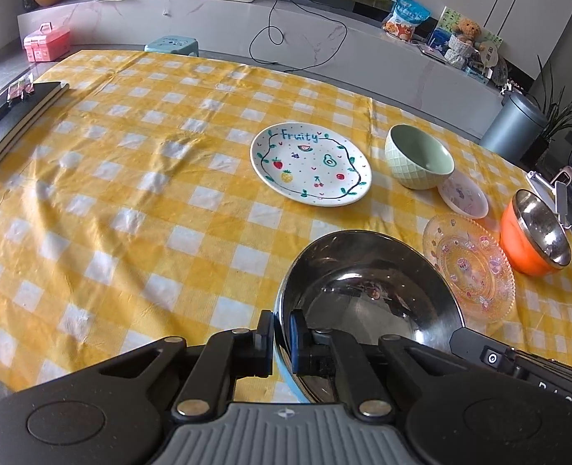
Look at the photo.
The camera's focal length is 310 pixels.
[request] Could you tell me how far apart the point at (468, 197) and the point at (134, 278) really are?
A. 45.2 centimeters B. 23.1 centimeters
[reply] A.
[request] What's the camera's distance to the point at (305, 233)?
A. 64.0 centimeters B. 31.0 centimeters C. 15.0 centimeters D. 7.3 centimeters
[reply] B.
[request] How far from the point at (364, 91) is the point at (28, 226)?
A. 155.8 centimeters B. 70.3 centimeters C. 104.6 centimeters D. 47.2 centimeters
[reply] A.
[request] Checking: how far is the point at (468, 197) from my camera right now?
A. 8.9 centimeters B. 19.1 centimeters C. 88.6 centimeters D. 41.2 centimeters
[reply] D.
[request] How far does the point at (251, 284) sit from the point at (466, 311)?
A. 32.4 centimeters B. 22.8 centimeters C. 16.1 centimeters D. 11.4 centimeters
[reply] B.
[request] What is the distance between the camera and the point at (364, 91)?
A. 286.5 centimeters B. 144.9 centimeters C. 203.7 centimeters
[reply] B.
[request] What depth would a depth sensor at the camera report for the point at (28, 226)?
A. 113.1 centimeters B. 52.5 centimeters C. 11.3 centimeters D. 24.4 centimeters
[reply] D.
